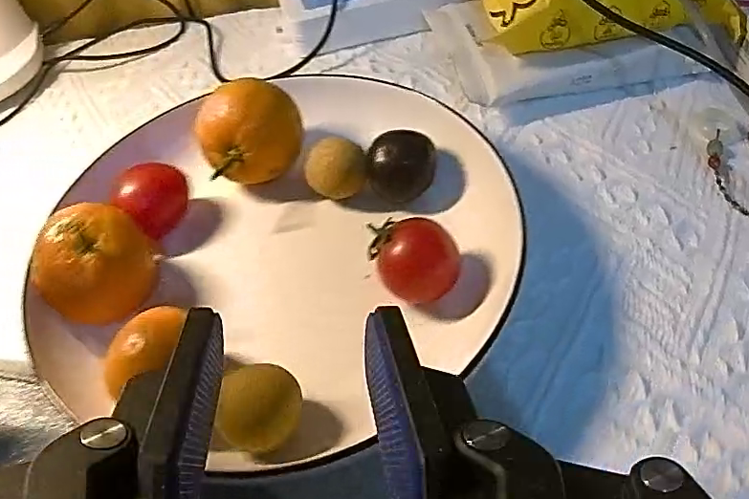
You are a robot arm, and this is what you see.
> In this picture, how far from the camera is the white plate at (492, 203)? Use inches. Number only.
7.6
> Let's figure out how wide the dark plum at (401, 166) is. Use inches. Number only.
1.0
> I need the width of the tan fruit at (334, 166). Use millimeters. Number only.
25
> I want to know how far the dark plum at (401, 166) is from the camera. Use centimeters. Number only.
21.4
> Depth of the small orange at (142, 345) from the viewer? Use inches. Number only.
6.4
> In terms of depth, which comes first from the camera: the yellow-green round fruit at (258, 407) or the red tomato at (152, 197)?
yellow-green round fruit
